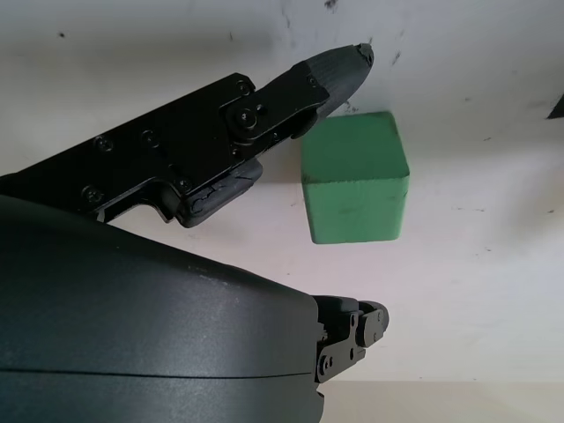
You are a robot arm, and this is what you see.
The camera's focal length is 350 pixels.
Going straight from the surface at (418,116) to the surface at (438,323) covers 0.299 meters.
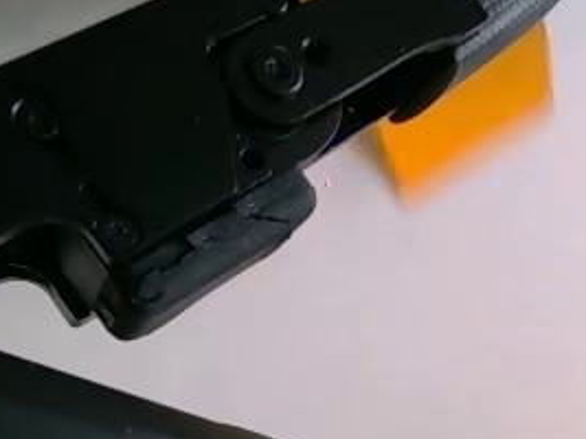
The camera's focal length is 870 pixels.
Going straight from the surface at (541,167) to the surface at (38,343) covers 0.243 meters.
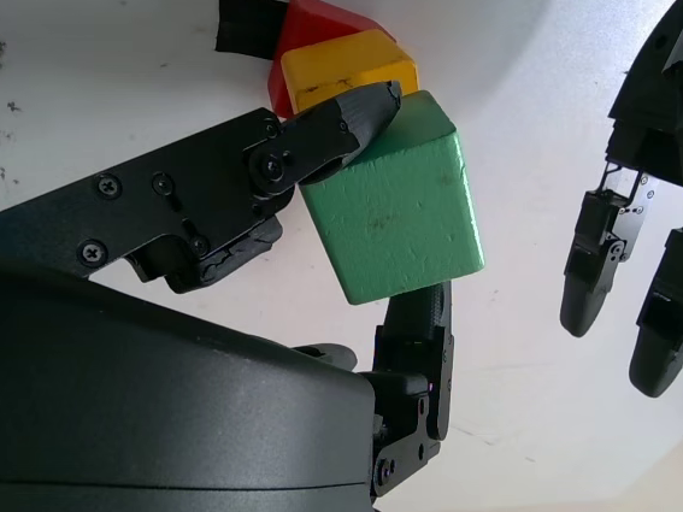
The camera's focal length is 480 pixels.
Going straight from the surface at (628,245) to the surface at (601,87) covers 0.113 meters.
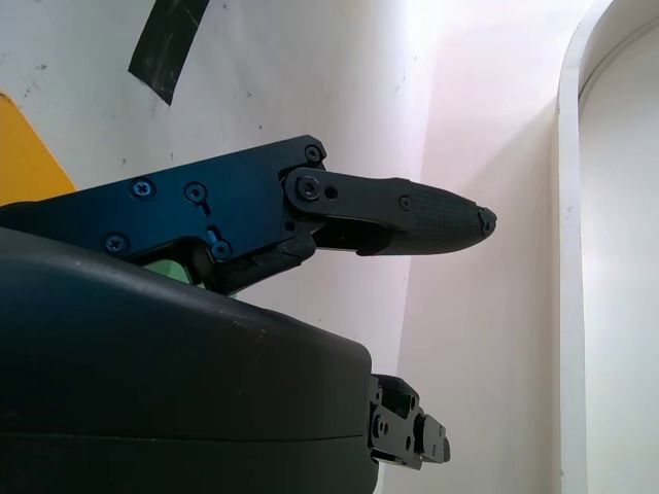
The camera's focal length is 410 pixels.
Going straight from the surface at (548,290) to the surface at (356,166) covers 0.550 meters.
